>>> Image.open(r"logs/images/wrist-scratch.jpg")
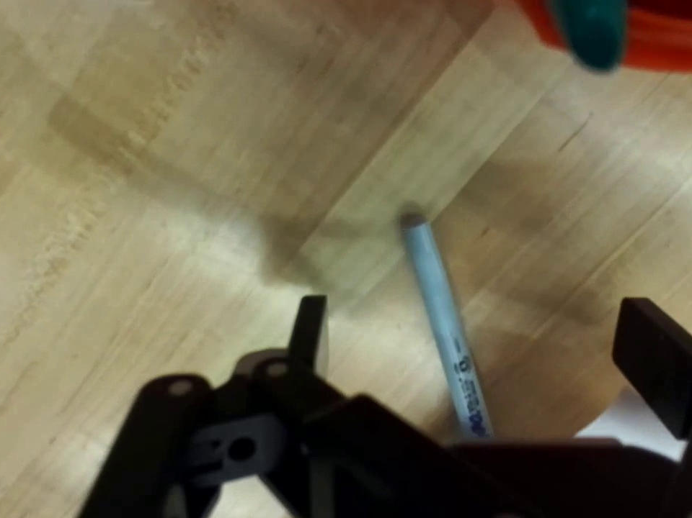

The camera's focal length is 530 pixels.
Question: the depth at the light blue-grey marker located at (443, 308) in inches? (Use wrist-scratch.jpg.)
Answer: 6.5in

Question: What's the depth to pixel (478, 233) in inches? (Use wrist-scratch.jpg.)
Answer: 6.5in

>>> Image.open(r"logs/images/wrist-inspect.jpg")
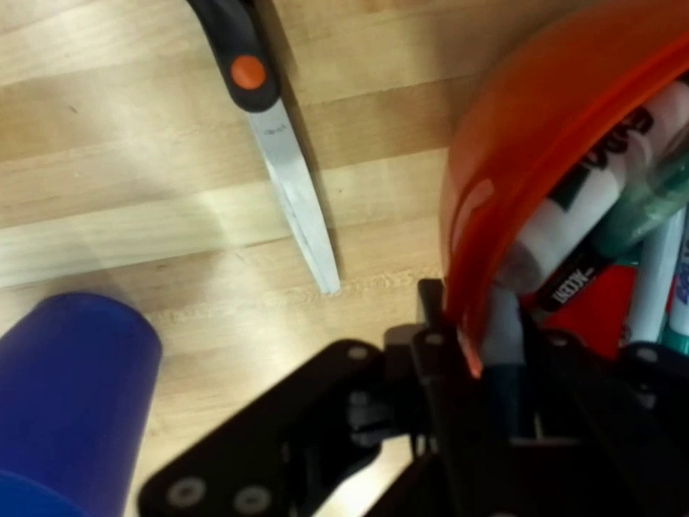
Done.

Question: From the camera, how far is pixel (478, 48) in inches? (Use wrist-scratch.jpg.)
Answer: 5.8in

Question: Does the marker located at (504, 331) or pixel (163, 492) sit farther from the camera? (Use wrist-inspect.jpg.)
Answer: The marker located at (504, 331)

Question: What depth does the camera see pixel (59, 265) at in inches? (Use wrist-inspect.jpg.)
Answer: 9.2in

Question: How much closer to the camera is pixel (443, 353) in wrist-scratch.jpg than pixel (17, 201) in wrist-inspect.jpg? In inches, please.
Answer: 1.8in

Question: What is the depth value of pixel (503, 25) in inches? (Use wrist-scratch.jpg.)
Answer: 5.7in

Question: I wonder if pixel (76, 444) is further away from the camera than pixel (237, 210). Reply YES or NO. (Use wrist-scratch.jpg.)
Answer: YES

